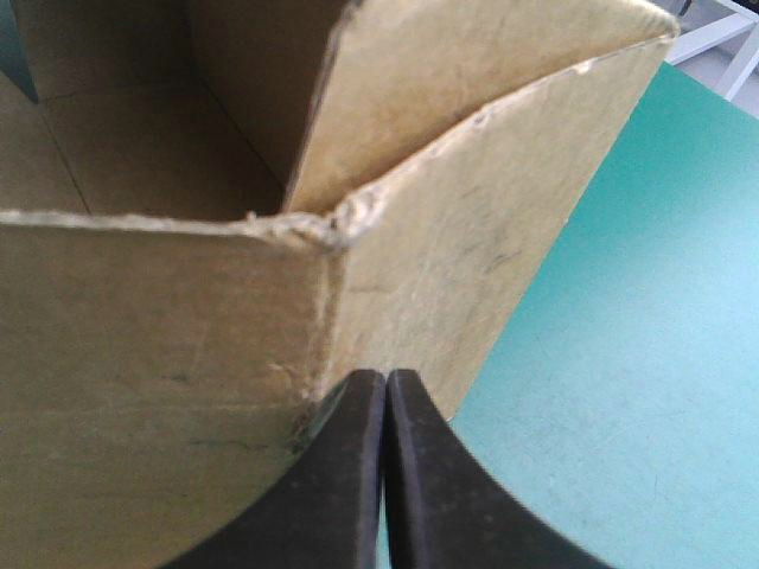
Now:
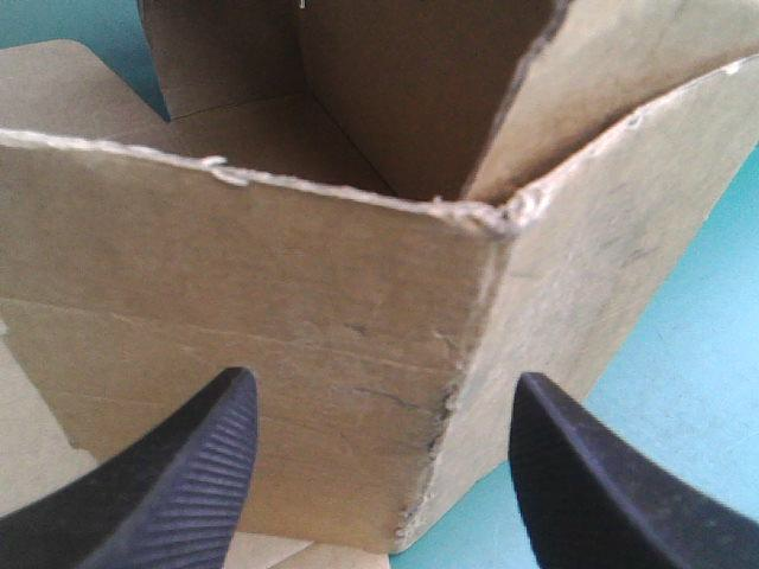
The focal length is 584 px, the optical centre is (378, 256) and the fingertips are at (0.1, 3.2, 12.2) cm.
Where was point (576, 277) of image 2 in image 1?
[438, 285]
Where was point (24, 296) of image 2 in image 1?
out of view
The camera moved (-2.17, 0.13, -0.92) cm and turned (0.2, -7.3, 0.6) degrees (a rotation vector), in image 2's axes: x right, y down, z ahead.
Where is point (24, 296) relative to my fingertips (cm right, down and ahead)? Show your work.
In image 1: out of view, so can't triangulate
Estimated depth ≈ 12.9 cm
Right of the camera = (x − centre x) × depth / focal length = (24 − 378) × 12.9 / 584 = -7.8 cm
Down from the camera = (y − centre y) × depth / focal length = (296 − 256) × 12.9 / 584 = 0.9 cm
Offset = (right, down, depth) − fingertips = (-7.8, 0.9, 12.9) − (0.1, 3.2, 12.2) = (-7.9, -2.3, 0.7) cm
Between the fingers? no
